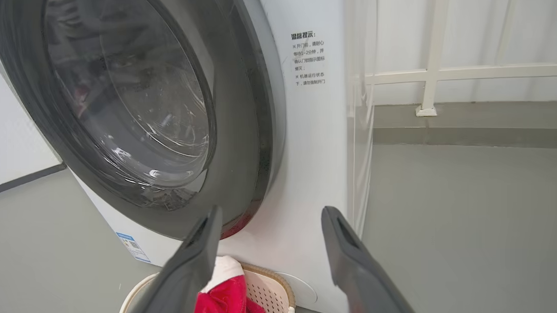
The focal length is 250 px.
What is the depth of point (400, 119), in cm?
100.6
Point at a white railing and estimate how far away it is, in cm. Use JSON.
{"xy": [431, 74], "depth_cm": 94.3}
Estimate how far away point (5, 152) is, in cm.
131.3
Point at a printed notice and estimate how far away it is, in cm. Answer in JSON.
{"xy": [308, 65], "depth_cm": 24.5}
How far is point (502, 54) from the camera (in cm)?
88.4
